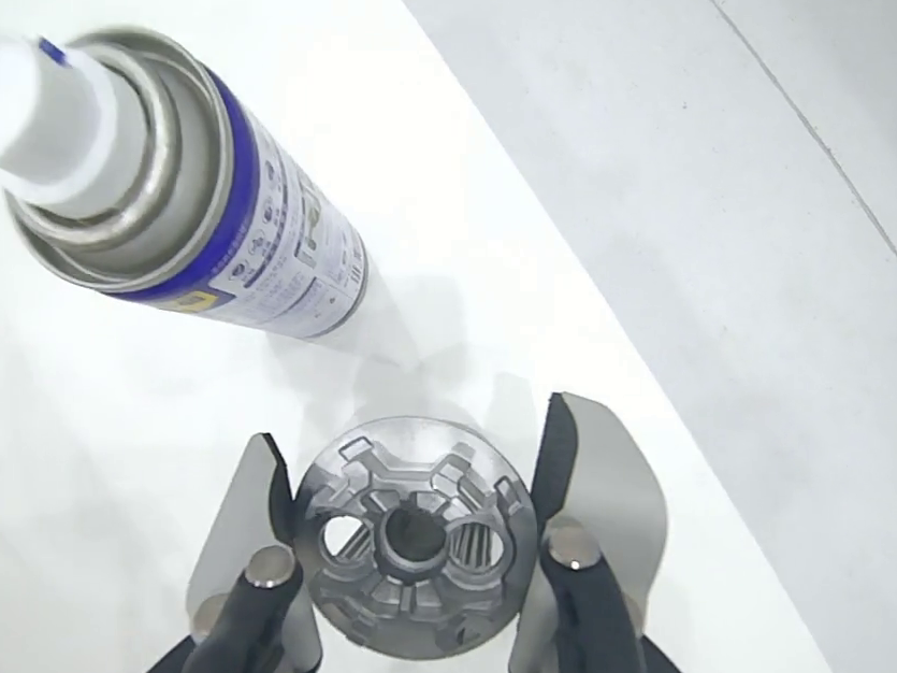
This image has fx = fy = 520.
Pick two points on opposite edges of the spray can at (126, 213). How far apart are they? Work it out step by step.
Physical size ~ 4.3 cm
Endpoints: (57, 276), (245, 107)
Apparent size = sqrt((245 - 57)**2 + (276 - 107)**2) = 253 px
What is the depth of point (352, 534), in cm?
10.3
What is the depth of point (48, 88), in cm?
6.2
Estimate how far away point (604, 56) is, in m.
0.697
